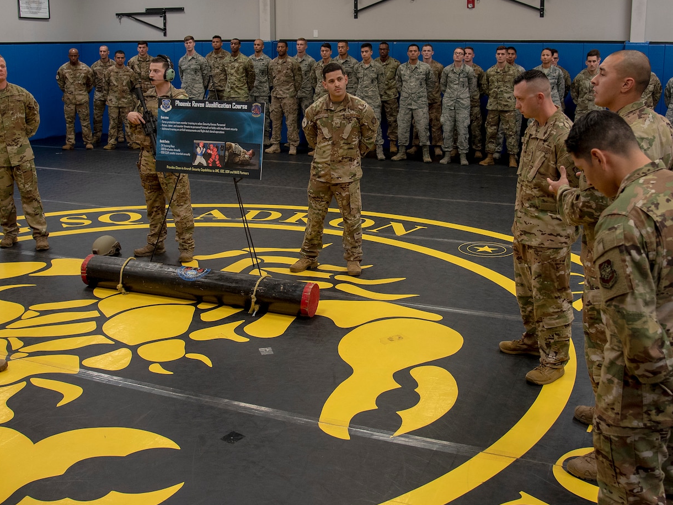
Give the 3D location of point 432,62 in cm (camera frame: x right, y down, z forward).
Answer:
(189, -376, 1448)

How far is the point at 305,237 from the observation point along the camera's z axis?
22.8 ft

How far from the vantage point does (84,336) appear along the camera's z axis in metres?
5.39

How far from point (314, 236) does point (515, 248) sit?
2532 millimetres

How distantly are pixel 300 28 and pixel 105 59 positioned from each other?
4280 millimetres

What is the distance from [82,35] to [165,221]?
12.8 meters

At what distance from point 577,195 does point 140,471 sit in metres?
2.51

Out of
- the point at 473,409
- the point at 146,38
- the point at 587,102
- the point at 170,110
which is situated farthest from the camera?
the point at 146,38

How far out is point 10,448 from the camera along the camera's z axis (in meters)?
3.88

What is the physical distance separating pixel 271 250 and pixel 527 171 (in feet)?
11.3

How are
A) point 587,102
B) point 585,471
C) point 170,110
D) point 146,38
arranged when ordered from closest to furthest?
1. point 585,471
2. point 170,110
3. point 587,102
4. point 146,38

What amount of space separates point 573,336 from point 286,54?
34.2 feet

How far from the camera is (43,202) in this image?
9.85 metres

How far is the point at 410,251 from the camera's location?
7671 millimetres

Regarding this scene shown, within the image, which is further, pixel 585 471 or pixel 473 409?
pixel 473 409

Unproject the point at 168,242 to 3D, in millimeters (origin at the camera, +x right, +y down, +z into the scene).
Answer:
(-1784, -107, 7770)

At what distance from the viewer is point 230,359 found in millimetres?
5058

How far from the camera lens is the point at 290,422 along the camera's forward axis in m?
4.21

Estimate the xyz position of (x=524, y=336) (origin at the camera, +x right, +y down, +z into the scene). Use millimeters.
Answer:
(1287, 572, 5149)

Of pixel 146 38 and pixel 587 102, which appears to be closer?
pixel 587 102

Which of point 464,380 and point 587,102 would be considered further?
point 587,102

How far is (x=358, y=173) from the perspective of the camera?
22.8ft

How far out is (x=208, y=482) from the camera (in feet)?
11.8
